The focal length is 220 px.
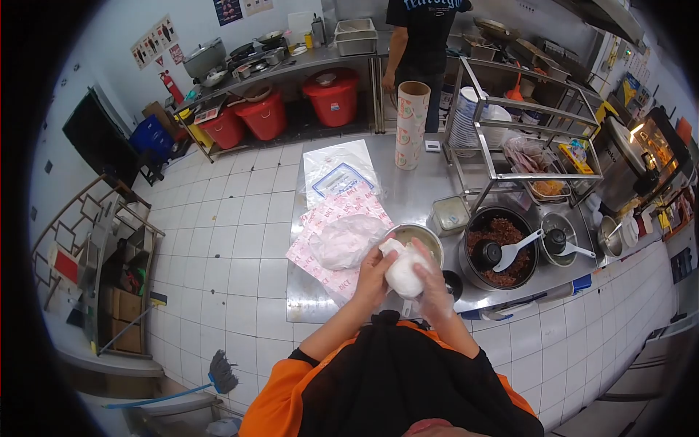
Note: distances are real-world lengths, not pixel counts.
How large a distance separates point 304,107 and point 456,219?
1.812 meters

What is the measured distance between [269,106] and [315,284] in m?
1.762

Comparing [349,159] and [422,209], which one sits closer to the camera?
[349,159]

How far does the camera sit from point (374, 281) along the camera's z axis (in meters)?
0.398

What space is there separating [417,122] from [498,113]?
13.35 inches

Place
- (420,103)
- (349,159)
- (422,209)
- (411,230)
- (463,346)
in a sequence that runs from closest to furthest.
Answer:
(463,346)
(420,103)
(411,230)
(349,159)
(422,209)

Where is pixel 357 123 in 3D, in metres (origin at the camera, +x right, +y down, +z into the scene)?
(-0.146, -0.956, 2.141)

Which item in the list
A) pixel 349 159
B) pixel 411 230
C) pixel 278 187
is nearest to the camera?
pixel 411 230

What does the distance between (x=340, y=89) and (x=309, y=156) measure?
116.1cm

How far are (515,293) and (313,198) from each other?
2.394 feet

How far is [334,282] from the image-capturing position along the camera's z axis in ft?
2.007

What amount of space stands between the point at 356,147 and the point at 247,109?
1.520m

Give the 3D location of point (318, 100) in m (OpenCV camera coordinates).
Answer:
(-0.460, -1.008, 1.708)

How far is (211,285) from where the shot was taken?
1475 mm

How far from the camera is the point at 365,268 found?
426 mm

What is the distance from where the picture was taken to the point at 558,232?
0.577 metres

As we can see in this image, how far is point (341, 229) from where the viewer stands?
2.202 feet

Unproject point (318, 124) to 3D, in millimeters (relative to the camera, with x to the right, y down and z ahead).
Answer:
(-511, -887, 1973)

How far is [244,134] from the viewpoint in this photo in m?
1.909

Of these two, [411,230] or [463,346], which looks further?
[411,230]

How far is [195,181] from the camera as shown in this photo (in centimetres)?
202.0

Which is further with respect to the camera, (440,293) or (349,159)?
(349,159)

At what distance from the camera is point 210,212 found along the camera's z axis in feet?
5.993
